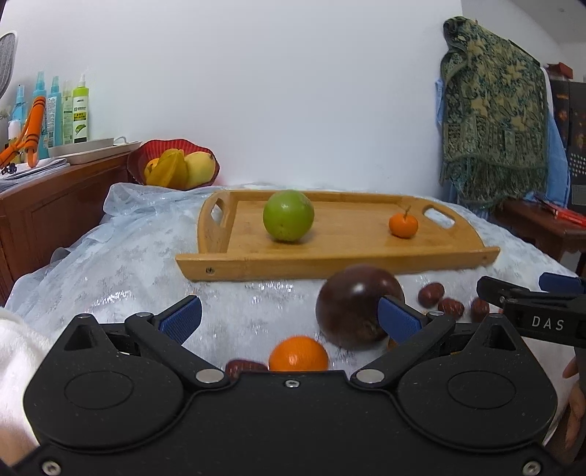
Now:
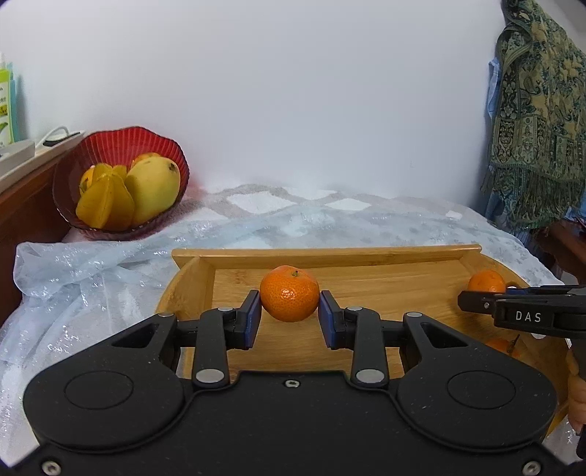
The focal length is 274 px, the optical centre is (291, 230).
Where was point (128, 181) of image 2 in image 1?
[185, 161]
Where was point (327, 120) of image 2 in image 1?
[311, 136]
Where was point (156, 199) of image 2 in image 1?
[200, 174]
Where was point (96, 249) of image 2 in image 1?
[166, 191]
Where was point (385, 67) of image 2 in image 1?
[349, 97]
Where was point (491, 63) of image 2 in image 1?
[436, 82]
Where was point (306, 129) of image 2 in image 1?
[297, 143]
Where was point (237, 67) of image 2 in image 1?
[249, 102]
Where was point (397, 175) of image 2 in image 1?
[367, 175]
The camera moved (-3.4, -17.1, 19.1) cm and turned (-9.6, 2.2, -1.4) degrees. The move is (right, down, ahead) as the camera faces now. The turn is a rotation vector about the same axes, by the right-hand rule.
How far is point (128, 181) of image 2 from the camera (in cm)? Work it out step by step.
In image 1: (185, 161)
Lens distortion: too large to triangulate
Estimated depth ≈ 30.3 cm
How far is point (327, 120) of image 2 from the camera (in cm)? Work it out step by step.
In image 1: (311, 136)
Lens distortion: too large to triangulate
Estimated depth ≈ 50.1 cm
